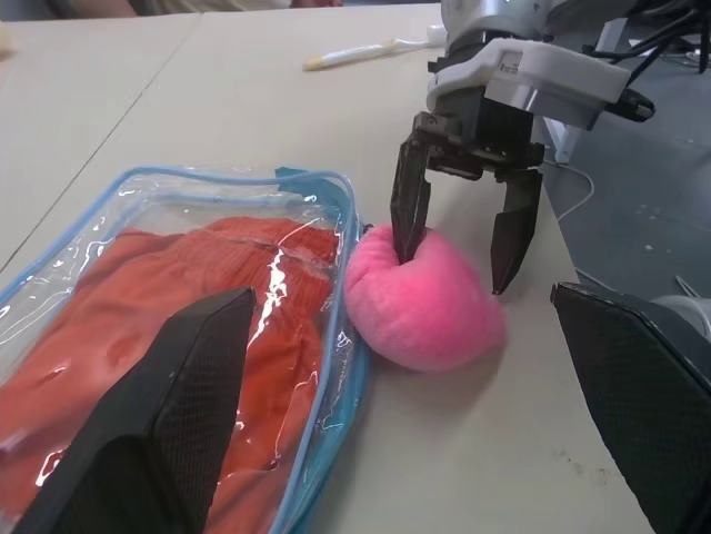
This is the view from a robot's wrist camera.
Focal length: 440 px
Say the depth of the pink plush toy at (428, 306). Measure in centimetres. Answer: Maybe 19.7 cm.
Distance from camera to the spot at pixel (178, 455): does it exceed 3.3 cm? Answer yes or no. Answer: yes
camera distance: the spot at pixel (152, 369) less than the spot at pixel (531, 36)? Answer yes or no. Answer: yes
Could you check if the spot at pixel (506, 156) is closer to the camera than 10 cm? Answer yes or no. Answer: no
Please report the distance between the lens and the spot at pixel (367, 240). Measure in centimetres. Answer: 23.6 cm, roughly.
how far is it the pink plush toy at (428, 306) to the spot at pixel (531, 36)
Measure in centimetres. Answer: approx 16.1 cm
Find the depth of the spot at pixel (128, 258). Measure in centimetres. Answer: Its depth is about 26.9 cm.
